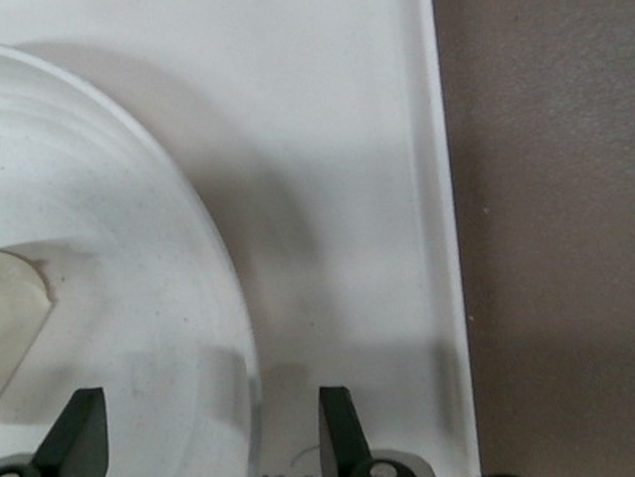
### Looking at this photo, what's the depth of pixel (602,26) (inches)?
6.2 inches.

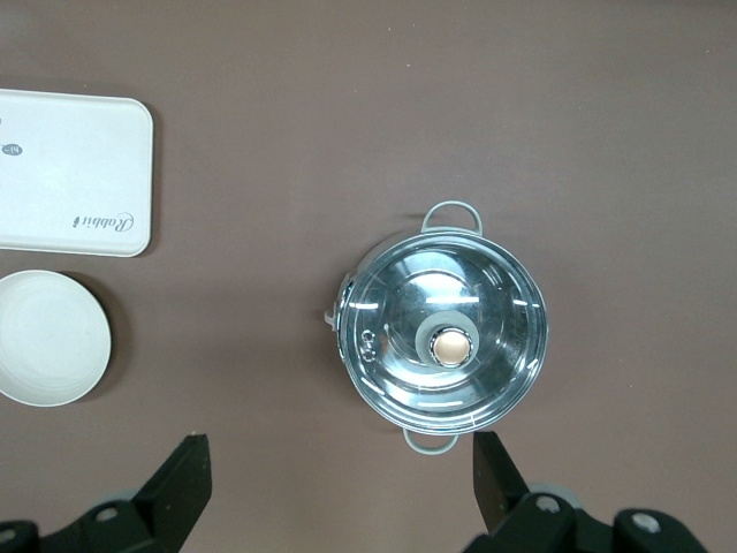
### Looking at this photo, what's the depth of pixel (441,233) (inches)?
20.1 inches.

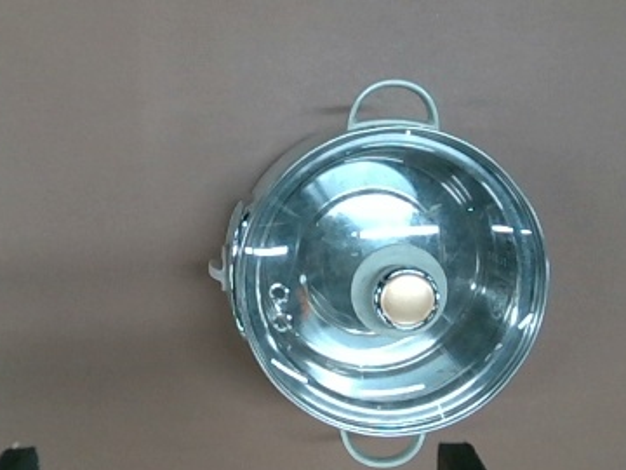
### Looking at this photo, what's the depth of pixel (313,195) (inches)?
23.3 inches.

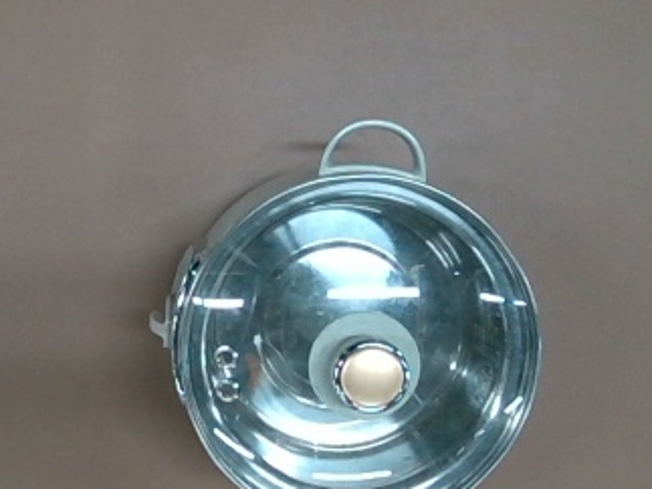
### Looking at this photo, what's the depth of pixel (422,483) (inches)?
22.1 inches.

